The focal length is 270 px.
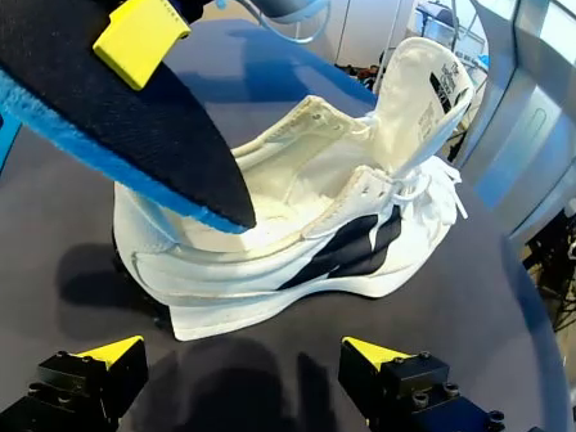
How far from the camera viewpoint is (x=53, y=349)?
0.429ft

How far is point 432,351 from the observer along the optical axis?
0.610 ft

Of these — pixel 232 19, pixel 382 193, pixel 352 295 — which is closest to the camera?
pixel 382 193

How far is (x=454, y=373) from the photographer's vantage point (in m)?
0.175

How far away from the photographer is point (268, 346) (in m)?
0.173

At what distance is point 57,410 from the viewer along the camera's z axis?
0.036 meters

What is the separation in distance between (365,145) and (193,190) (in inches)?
5.69

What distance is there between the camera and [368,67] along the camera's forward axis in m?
2.438

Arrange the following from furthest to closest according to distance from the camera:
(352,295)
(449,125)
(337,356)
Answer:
(352,295)
(337,356)
(449,125)

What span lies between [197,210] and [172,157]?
0.050 feet

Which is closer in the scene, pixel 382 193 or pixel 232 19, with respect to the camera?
pixel 382 193

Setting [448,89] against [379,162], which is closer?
[448,89]

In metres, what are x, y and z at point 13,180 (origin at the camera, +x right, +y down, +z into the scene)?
(-0.358, -0.060, 0.220)

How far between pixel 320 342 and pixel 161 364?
114mm

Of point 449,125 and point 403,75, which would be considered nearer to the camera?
point 449,125

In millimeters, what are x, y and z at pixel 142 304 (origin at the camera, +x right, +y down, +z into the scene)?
(-107, 65, 173)

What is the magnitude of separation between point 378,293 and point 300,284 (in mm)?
77

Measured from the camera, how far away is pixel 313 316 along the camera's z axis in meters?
0.192

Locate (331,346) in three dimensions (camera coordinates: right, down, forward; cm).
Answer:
(3.4, 9.3, 18.0)

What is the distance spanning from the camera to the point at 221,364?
0.159 metres

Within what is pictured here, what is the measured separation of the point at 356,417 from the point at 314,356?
0.057m

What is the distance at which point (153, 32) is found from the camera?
6.7 cm

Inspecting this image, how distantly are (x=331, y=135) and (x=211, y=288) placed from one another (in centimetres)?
11.6
